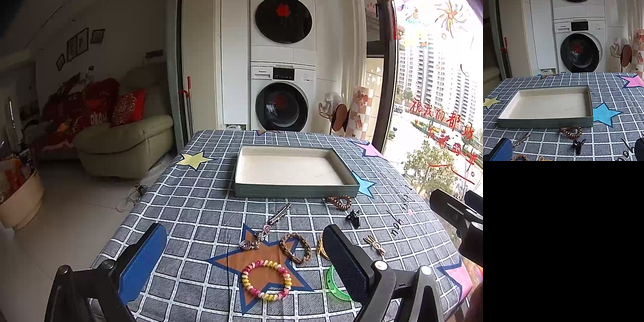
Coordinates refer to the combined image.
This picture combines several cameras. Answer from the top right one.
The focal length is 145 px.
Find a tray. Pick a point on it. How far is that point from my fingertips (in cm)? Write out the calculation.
Where the fingertips would meet: pixel (573, 138), depth ≈ 12.9 cm
Tray: pixel (544, 123), depth ≈ 39.6 cm
Ahead = object depth - fingertip depth = 39.6 - 12.9 = 26.7 cm
Right of the fingertips ≈ -8.1 cm
Down from the fingertips ≈ 3.3 cm
Total distance = √(ahead² + right² + down²) = √(26.7² + (-8.1)² + 3.3²) = 28.1 cm
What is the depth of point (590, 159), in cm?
30.2
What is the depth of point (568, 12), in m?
1.433
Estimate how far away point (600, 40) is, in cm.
156.6
